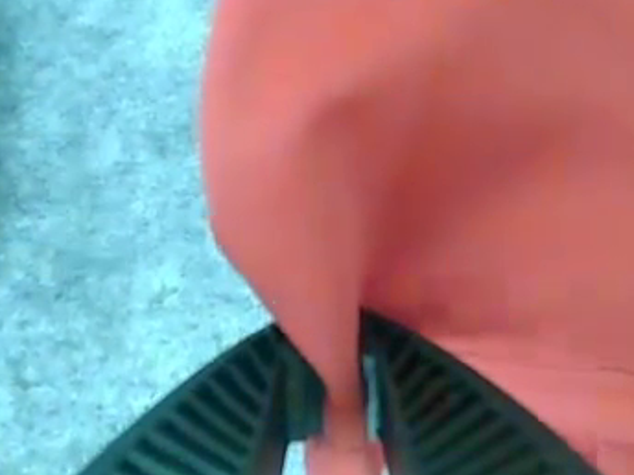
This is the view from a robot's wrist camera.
Q1. How far would I have to move to get from point column 457, row 433 to point column 612, row 269 in a straight line? In metres, please.
A1. Approximately 0.054 m

Q2. what's the real distance point column 258, row 122 to point column 255, row 157
In metres, please.
A2. Approximately 0.005 m

Q3. Who's farther from the camera here, point column 255, row 157 or point column 133, row 28?
A3. Point column 133, row 28

Q4. please estimate depth for point column 258, row 122
In metres, please.
A4. Approximately 0.124 m

Q5. Nearer to camera: point column 457, row 433, or point column 312, row 256?
A5. Point column 457, row 433

